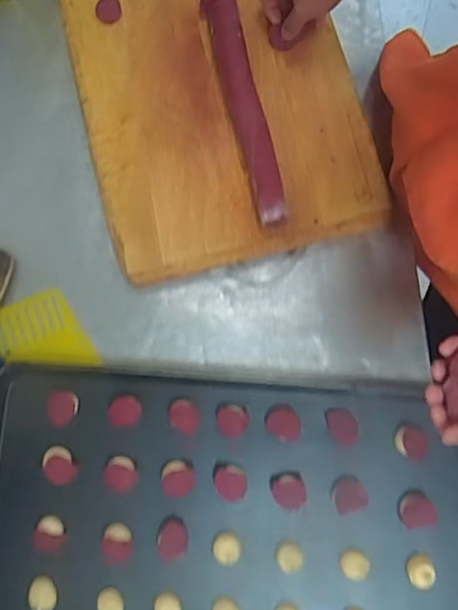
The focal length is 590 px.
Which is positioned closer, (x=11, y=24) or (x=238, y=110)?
(x=238, y=110)

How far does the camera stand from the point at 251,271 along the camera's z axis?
69.6 centimetres

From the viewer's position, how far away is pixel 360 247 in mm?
704

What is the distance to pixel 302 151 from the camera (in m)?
0.671

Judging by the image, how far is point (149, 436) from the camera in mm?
668

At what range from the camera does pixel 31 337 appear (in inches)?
26.92

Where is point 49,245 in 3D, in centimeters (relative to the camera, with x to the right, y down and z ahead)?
(-21.6, -7.3, 69.9)

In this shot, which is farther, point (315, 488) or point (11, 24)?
point (11, 24)

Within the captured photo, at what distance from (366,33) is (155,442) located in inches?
22.41

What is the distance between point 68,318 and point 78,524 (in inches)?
8.73

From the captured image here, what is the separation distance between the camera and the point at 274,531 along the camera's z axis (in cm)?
66.6

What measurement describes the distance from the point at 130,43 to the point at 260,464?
1.726 feet

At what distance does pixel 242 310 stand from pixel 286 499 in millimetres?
210

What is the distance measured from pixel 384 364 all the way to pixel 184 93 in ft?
1.302

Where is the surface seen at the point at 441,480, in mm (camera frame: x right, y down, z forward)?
(230, 187, 679)

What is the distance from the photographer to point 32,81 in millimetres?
734

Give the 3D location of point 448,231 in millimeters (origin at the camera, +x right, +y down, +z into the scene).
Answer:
(208, -71, 565)

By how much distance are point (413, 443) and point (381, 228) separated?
0.241 m

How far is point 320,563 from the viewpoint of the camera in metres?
0.666

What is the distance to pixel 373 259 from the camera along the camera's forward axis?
0.709 meters
